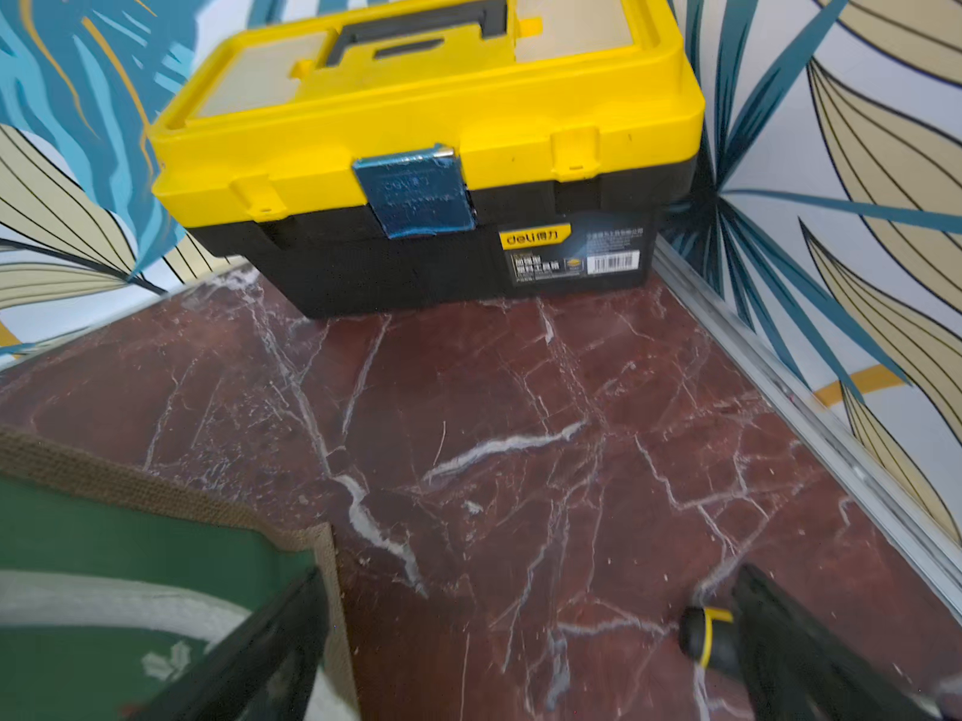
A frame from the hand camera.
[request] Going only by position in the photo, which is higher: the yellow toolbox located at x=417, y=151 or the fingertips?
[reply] The yellow toolbox located at x=417, y=151
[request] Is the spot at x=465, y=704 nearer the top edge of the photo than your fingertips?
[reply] No
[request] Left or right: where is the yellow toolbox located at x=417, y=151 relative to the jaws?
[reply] Left
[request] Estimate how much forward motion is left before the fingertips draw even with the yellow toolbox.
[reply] ~0.211 m
